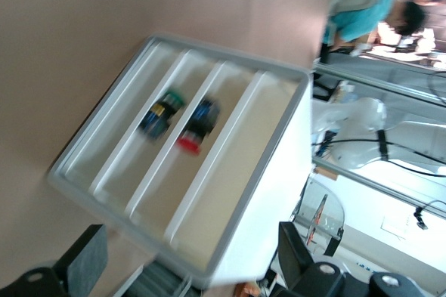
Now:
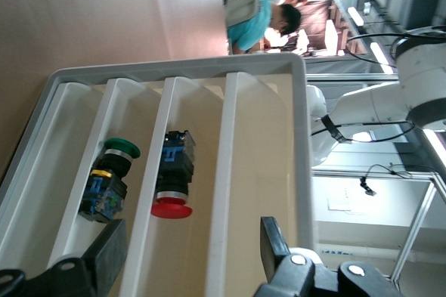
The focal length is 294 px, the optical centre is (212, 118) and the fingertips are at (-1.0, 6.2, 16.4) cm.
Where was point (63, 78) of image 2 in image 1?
[158, 38]
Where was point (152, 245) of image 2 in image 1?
[169, 164]
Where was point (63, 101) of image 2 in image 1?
[153, 54]
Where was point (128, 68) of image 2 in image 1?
[200, 44]
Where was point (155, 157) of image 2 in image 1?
[189, 112]
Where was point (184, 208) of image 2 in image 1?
[195, 151]
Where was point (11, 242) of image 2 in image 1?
[97, 135]
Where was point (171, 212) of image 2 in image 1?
[187, 150]
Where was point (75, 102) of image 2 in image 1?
[160, 57]
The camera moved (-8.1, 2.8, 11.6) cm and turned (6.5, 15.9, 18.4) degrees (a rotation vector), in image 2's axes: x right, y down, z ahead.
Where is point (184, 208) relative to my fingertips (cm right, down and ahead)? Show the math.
Match in image 1: (195, 151)
Lens distortion: small
Corrected for the turn = (195, 151) rotated by (-6.5, -15.9, -18.4) degrees = (128, 205)
Shift in x = 128 − 184 = -56 px
Pixels from centre = 128 − 212 = -84 px
Depth = (focal length × move right − pixels from centre × move ahead) / shift = (294 × (-8.1) − (-84) × 11.6) / (-56) = (-2381.4 − (-974.4)) / (-56) = -1407 / (-56) = 25.1 cm
Right of the camera = (x − centre x) × depth / focal length = (184 − 212) × 25.1 / 294 = -2.4 cm
Down from the camera = (y − centre y) × depth / focal length = (208 − 118) × 25.1 / 294 = 7.7 cm
From the fingertips = (right, down, depth) − fingertips = (-2.4, 7.7, 25.1) − (-1.0, 6.2, 16.4) = (-1.4, 1.5, 8.7) cm
Between the fingers? no
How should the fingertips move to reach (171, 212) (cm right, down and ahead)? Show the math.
Match in image 1: (187, 150)
Lens distortion: small
Corrected for the turn = (187, 150) rotated by (-6.5, -15.9, -18.4) degrees = (119, 208)
Shift in x = 119 − 171 = -52 px
Pixels from centre = 119 − 212 = -93 px
Depth = (focal length × move right − pixels from centre × move ahead) / shift = (294 × (-8.1) − (-93) × 11.6) / (-52) = (-2381.4 − (-1078.8)) / (-52) = -1302.6 / (-52) = 25.0 cm
Right of the camera = (x − centre x) × depth / focal length = (171 − 212) × 25.0 / 294 = -3.5 cm
Down from the camera = (y − centre y) × depth / focal length = (212 − 118) × 25.0 / 294 = 8.0 cm
From the fingertips = (right, down, depth) − fingertips = (-3.5, 8.0, 25.0) − (-1.0, 6.2, 16.4) = (-2.5, 1.8, 8.6) cm
Between the fingers? no
